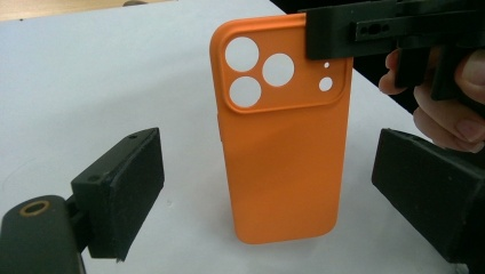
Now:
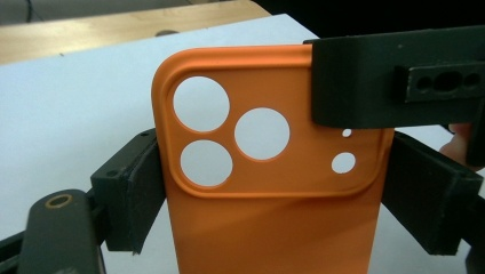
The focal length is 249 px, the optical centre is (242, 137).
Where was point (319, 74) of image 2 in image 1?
moved
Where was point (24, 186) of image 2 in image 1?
out of view
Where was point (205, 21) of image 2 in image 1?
out of view
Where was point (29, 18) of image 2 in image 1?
out of view
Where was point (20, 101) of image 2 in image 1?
out of view
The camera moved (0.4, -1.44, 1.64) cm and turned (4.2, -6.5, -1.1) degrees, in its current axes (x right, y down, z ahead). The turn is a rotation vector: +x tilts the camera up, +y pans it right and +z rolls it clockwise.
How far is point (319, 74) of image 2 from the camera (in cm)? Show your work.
Match in image 1: it moved, so can't triangulate
Depth by eye ≈ 6.6 cm
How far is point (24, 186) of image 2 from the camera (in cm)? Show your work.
Match in image 1: out of view, so can't triangulate
Depth by eye ≈ 18.3 cm
